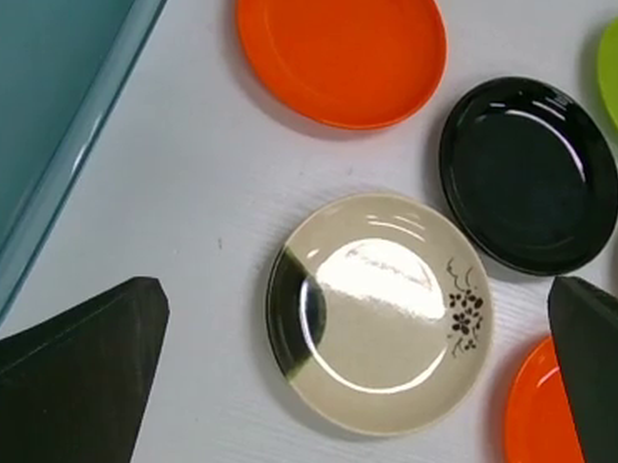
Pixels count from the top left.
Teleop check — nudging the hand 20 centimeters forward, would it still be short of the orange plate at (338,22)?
Yes
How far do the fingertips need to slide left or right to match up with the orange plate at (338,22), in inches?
Left by 0.8 inches
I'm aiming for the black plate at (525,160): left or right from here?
Right
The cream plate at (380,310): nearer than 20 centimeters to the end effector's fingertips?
No
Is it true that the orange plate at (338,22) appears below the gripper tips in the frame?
No
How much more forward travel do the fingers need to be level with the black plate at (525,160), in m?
0.254 meters
